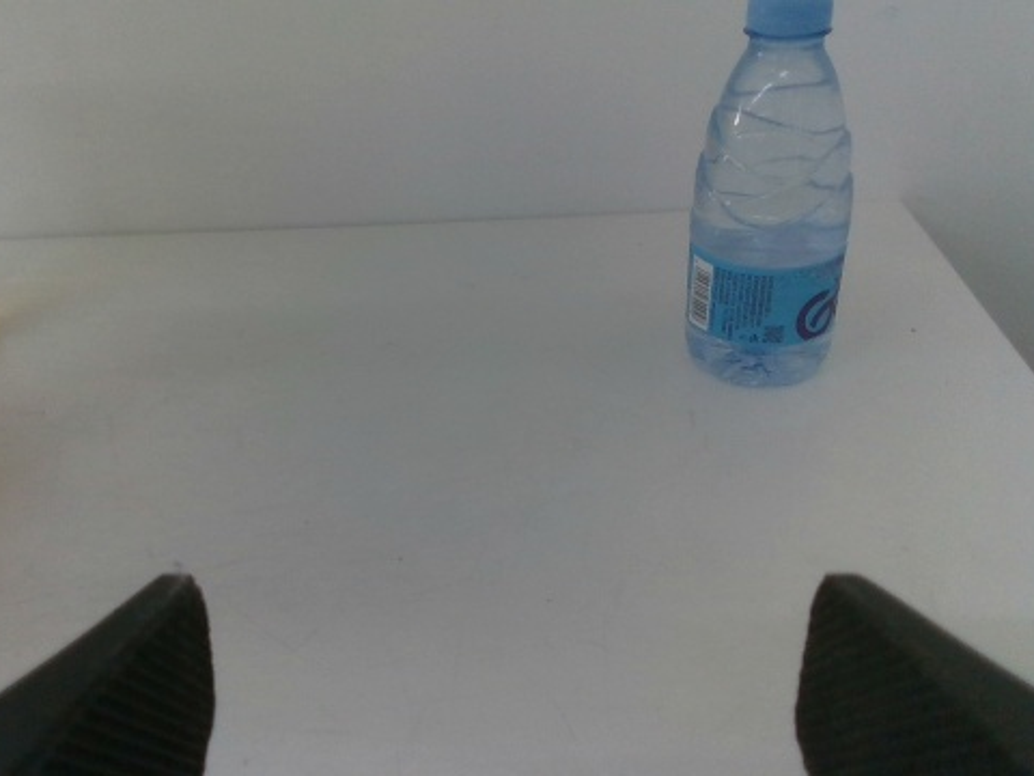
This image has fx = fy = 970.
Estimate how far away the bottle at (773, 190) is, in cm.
38.8
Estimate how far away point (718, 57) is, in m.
0.566
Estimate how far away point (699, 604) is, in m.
0.329
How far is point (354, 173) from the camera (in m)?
0.623
